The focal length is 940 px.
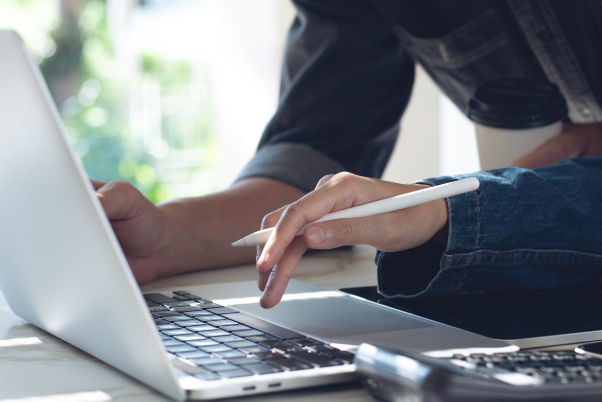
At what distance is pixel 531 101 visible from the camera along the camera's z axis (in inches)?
42.5

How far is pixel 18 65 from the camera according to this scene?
0.58 m

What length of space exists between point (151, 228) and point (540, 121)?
47cm

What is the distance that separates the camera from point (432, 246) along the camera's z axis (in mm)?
887

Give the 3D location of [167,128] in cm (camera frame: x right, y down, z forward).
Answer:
(-77, -42, 555)

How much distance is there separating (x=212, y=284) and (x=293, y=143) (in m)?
0.40

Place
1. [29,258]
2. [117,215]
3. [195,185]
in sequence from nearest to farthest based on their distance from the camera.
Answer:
[29,258] → [117,215] → [195,185]

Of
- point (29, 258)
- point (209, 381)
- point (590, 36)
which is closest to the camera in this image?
point (209, 381)

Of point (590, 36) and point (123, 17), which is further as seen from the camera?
point (123, 17)

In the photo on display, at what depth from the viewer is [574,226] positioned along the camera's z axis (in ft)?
2.98

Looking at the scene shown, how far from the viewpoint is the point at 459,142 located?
3.15 meters

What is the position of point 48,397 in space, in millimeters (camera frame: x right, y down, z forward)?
(-163, 127, 621)

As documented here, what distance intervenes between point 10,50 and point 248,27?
2.81m

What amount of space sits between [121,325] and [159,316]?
0.66ft

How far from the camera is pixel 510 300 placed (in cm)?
88

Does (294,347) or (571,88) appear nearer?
(294,347)

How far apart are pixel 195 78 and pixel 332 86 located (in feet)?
14.2

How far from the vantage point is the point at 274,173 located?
1295mm

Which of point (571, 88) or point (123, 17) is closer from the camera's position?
point (571, 88)

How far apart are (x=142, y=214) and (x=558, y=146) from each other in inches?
20.2

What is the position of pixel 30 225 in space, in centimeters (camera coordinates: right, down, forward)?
(-20, 2, 70)

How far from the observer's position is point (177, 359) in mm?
661

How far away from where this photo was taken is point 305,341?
703 mm
